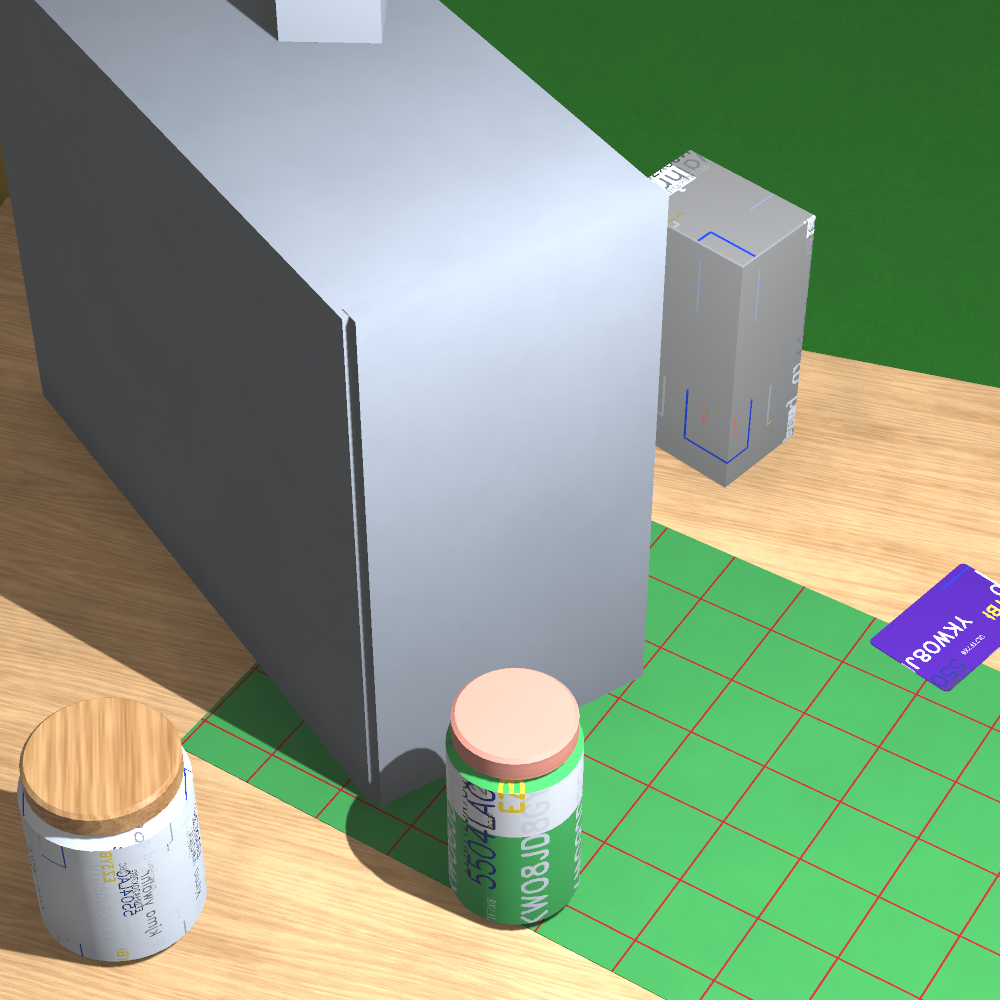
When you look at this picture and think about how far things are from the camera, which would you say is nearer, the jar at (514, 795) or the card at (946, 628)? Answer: The jar
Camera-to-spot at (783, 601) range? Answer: ~1.42 m
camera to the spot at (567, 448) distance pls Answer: ~1.22 m
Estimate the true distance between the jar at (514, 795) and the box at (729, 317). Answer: ~0.35 m
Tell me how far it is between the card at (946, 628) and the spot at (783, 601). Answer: ~0.09 m
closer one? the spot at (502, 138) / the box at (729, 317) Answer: The spot at (502, 138)
